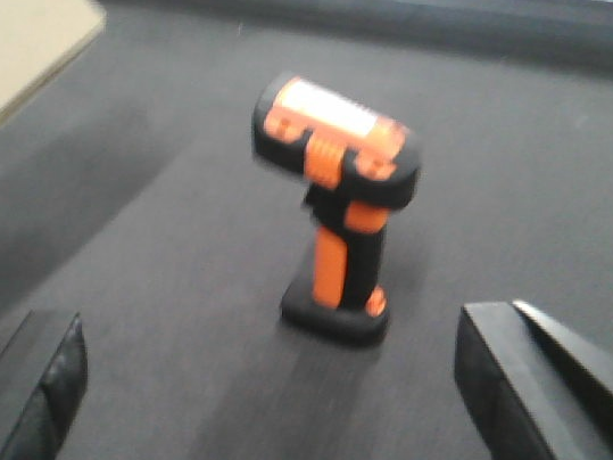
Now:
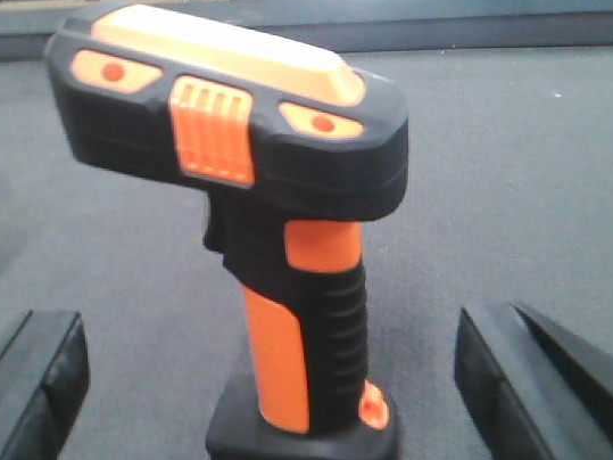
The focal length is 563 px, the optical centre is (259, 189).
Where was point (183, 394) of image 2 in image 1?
[266, 279]
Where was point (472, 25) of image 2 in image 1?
[532, 42]
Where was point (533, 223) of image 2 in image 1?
[518, 219]
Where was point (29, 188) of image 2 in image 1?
[162, 124]
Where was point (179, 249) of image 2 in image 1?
[267, 191]
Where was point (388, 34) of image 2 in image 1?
[458, 36]
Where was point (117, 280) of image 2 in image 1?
[226, 204]
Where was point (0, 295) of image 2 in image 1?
[151, 198]
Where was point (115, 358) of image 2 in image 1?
[225, 251]
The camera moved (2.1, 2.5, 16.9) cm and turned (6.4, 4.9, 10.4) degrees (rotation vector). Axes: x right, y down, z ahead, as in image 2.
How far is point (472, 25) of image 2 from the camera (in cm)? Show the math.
In image 1: (532, 42)
Lens distortion: small
With the camera's turn undone = (532, 42) rotated by (-6.4, -4.9, -10.4) degrees = (446, 72)
Shift in y = 72 − 25 = 47 px
Pixels from centre = 72 − 189 = -117 px
Depth = (focal length × move down − pixels from centre × move ahead) / shift = (563 × 2.5 − (-117) × 16.9) / 47 = (1407.5 − (-1977.3)) / 47 = 3384.8 / 47 = 72.0 cm
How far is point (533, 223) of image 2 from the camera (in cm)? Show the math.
In image 1: (518, 219)
Lens distortion: small
With the camera's turn undone = (518, 219) rotated by (-6.4, -4.9, -10.4) degrees = (470, 238)
Shift in x = 470 − 533 = -63 px
Pixels from centre = 470 − 259 = 211 px
Depth = (focal length × move right − pixels from centre × move ahead) / shift = (563 × 2.1 − 211 × 16.9) / (-63) = (1182.3 − 3565.9) / (-63) = -2383.6 / (-63) = 37.8 cm
